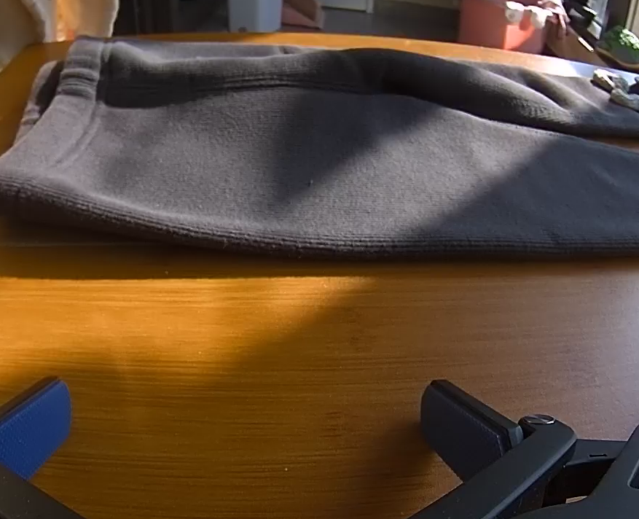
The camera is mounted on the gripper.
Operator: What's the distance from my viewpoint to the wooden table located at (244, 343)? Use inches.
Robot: About 6.8 inches from the camera.
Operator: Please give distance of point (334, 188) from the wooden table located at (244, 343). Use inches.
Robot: The distance is about 3.5 inches.
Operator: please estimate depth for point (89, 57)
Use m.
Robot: 0.278 meters or so.
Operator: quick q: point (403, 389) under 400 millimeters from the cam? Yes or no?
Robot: yes
